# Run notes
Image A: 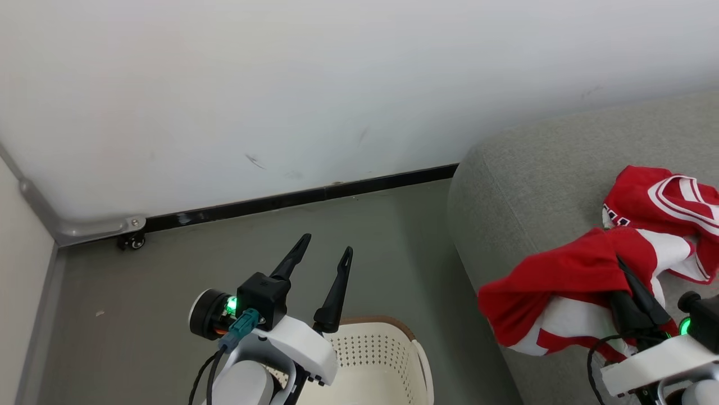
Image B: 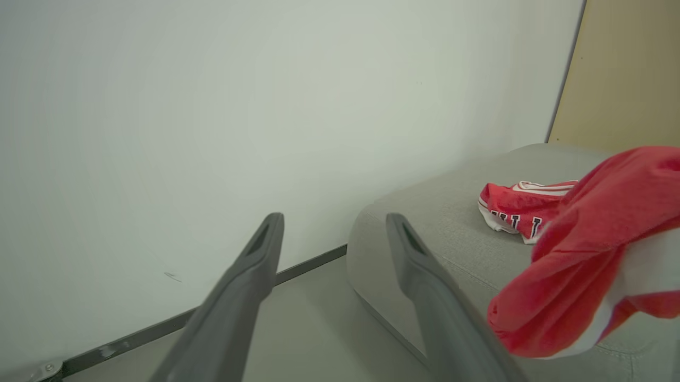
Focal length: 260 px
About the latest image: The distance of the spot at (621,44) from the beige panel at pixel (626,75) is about 6 in.
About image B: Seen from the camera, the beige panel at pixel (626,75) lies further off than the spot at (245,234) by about 17 in.
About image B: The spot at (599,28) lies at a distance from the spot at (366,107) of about 55 in.
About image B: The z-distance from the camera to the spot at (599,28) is 48 in.
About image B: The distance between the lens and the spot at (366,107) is 34 in.
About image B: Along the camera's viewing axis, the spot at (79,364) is 24 in out.
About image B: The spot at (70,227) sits 21 in from the camera.
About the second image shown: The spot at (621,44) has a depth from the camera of 46 in.
